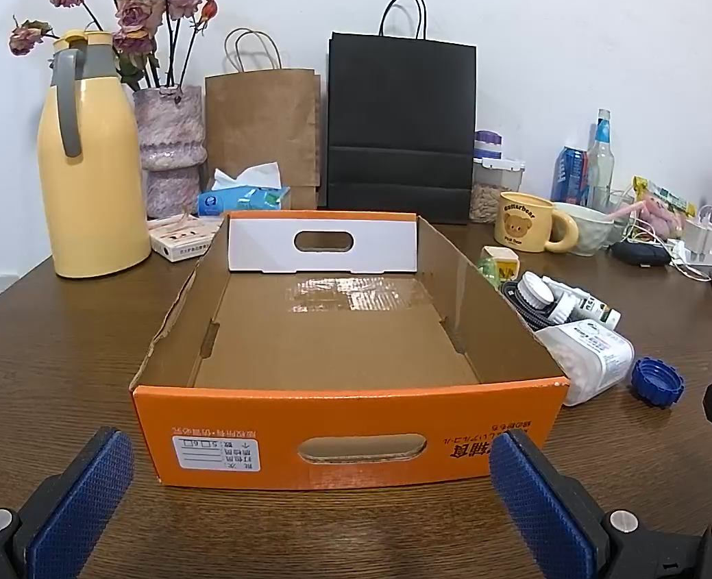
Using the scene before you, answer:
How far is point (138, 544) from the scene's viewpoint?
166 millimetres

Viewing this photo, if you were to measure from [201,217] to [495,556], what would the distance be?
0.59 metres

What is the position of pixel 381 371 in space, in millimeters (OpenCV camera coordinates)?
(20, 63, 325)

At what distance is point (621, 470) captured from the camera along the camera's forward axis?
22.8cm

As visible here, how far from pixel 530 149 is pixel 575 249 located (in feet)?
0.93

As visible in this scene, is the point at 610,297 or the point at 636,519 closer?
the point at 636,519

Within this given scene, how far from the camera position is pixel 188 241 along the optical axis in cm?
51.3

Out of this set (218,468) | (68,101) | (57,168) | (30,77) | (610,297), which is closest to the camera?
(218,468)

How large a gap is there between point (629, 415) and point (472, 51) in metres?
0.61

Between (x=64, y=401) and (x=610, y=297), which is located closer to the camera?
(x=64, y=401)

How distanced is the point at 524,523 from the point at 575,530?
0.88 inches

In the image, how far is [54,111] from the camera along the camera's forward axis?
1.198 ft

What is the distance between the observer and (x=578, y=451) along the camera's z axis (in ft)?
0.81

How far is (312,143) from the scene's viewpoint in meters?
0.70

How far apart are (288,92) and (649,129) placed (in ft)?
2.75

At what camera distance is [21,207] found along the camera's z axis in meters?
0.74

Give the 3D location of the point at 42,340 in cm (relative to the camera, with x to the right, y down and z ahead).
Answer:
(-29.5, 4.7, 32.0)

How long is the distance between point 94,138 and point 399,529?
48.2 cm

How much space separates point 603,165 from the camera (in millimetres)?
773

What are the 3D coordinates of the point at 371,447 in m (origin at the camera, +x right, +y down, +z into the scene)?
(0.009, 0.081, 0.207)

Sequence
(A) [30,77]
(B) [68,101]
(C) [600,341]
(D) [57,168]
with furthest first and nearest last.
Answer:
(A) [30,77] > (D) [57,168] > (B) [68,101] > (C) [600,341]

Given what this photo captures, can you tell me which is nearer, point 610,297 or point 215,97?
point 610,297

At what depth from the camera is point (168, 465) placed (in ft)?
0.64
